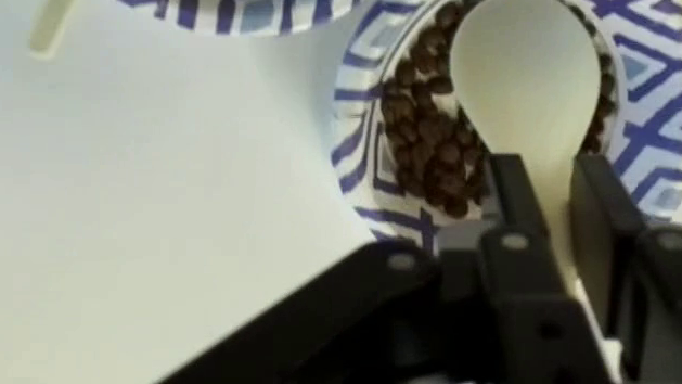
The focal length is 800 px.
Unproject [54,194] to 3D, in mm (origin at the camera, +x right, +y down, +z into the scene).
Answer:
(-101, 0, 291)

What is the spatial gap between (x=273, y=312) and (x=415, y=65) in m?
0.20

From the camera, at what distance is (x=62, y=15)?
0.24 m

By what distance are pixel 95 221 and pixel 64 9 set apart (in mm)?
85

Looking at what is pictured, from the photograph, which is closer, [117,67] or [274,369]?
[274,369]

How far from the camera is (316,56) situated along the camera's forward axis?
0.30m

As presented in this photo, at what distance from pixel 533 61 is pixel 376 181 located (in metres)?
0.13

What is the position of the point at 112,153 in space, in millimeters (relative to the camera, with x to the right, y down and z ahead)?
(-81, -14, 292)

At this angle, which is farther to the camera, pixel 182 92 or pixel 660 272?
pixel 182 92

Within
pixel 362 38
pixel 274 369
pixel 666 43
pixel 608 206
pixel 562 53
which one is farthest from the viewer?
pixel 666 43

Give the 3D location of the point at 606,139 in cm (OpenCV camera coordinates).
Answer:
(10.6, -2.1, 31.1)

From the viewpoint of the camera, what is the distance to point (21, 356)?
12.02 inches

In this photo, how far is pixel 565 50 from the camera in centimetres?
18.6

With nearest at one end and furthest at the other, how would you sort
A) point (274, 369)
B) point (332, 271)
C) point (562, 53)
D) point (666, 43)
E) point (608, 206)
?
point (274, 369), point (332, 271), point (608, 206), point (562, 53), point (666, 43)

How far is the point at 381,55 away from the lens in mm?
279

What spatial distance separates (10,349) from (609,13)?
0.26 meters

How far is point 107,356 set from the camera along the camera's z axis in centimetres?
31.3

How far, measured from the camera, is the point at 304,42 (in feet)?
0.97

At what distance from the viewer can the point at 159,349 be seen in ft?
1.04

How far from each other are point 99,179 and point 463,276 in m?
0.20

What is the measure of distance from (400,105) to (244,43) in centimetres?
6.3

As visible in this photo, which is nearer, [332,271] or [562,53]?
[332,271]

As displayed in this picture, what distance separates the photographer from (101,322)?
0.31 meters
